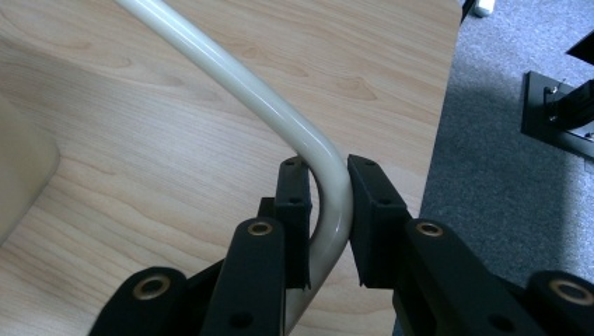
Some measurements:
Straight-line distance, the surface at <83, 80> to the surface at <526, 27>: 165.6 centimetres.
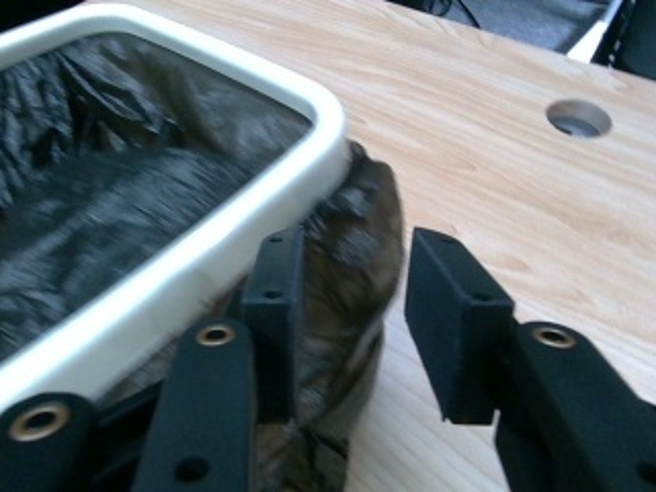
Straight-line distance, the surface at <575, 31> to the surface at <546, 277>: 168.3 centimetres.
